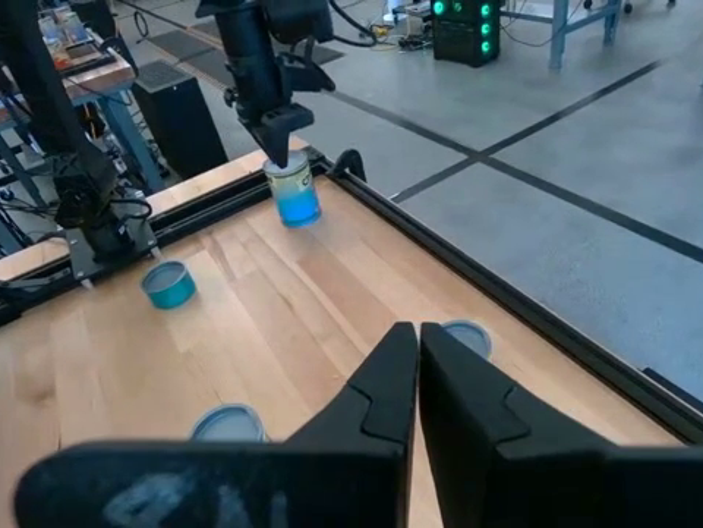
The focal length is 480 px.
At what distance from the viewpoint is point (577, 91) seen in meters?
2.89

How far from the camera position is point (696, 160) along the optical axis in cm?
214.5

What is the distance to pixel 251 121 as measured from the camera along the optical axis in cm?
61.3

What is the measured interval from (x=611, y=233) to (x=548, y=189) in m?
0.40

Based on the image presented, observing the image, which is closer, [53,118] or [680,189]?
[53,118]

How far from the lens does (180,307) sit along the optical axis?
652 mm

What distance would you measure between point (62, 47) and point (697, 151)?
2.92m

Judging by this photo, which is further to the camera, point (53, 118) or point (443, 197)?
point (443, 197)

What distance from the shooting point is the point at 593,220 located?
1954 mm

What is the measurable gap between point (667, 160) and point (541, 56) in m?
1.64

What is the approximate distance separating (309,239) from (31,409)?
40.4cm

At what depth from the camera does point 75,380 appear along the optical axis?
58.4 cm

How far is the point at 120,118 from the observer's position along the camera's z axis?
1.88m

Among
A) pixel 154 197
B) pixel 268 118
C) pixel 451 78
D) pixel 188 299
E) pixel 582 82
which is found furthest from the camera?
pixel 451 78

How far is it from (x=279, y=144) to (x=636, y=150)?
231.0 centimetres

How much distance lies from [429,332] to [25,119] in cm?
78.7

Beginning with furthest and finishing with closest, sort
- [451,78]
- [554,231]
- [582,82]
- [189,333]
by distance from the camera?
[451,78] → [582,82] → [554,231] → [189,333]

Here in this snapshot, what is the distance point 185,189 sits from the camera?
35.34 inches

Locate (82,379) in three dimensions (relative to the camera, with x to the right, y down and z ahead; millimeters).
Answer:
(-327, 140, 582)

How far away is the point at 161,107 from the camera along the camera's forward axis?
2413 millimetres

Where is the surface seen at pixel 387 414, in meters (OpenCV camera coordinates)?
(0.005, 0.020, 0.062)

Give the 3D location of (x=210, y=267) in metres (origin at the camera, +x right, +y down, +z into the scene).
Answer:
(-0.210, 0.005, 0.709)

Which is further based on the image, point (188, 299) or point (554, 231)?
point (554, 231)
